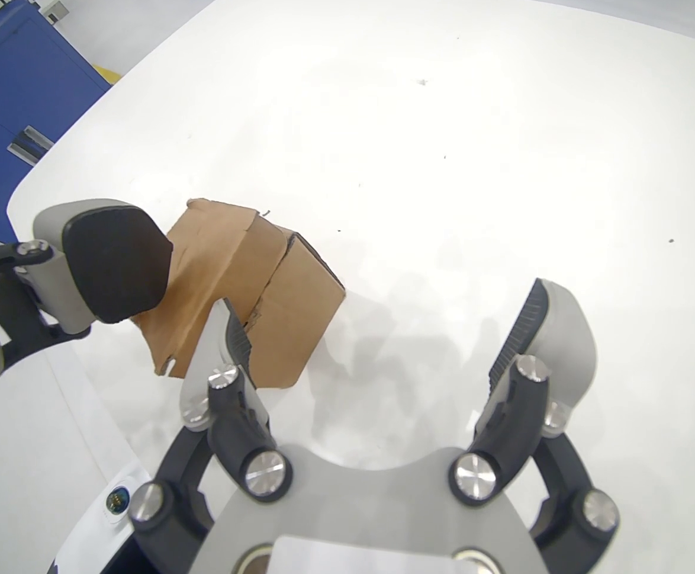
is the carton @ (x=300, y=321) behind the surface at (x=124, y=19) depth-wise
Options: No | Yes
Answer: No
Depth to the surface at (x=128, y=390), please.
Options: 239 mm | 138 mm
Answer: 239 mm
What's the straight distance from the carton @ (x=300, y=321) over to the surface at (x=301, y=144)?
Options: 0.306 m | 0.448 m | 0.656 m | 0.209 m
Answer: 0.209 m
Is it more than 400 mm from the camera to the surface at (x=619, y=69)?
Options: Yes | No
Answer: No
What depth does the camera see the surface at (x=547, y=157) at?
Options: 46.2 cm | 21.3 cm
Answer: 21.3 cm
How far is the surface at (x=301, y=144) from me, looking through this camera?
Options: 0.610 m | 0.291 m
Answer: 0.291 m
